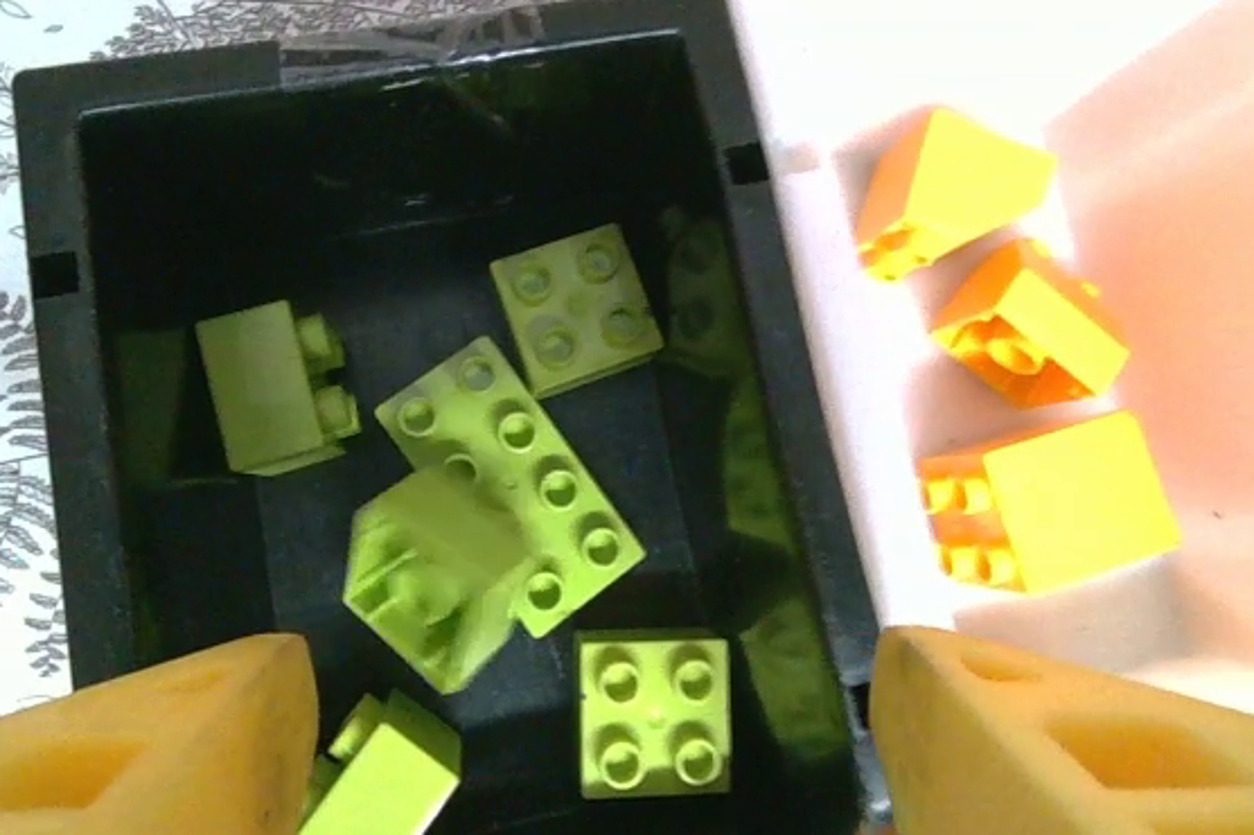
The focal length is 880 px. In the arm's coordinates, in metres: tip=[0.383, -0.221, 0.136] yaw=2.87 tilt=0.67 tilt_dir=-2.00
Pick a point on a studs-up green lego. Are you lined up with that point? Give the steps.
Studs-up green lego: at (470, 420)
Where the gripper would land if it went straight down: (532, 604)
Error right in the image ≈ -0.013 m
Error up in the image ≈ 0.040 m
Image right, in the arm's axes = (cos(yaw), sin(yaw)) = (cos(2.87), sin(2.87)) = (-0.963, 0.268)
Image up, in the arm's axes = (-sin(yaw), cos(yaw)) = (-0.268, -0.963)
Move = error right * image right + error up * image up = -0.013 * (-0.963, 0.268) + 0.040 * (-0.268, -0.963) = (0.002, -0.042) m
Goal = tip + move = (0.383, -0.221) + (0.002, -0.042) = (0.385, -0.263) m
Length of the move = sqrt(0.002^2 + (-0.042)^2) = 0.042 m
Lined up (within 0.02 m)? 0.042 >= 0.02, so no
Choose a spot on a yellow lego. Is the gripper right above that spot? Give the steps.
Yellow lego: at (1036, 511)
Where the gripper would land if it went straight down: (532, 604)
Error right in the image ≈ 0.109 m
Error up in the image ≈ 0.018 m
Image right, in the arm's axes = (cos(yaw), sin(yaw)) = (cos(2.87), sin(2.87)) = (-0.963, 0.268)
Image up, in the arm's axes = (-sin(yaw), cos(yaw)) = (-0.268, -0.963)
Move = error right * image right + error up * image up = 0.109 * (-0.963, 0.268) + 0.018 * (-0.268, -0.963) = (-0.110, 0.012) m
Goal = tip + move = (0.383, -0.221) + (-0.110, 0.012) = (0.273, -0.209) m
Length of the move = sqrt((-0.110)^2 + 0.012^2) = 0.111 m
Lined up (within 0.02 m)? 0.111 >= 0.02, so no
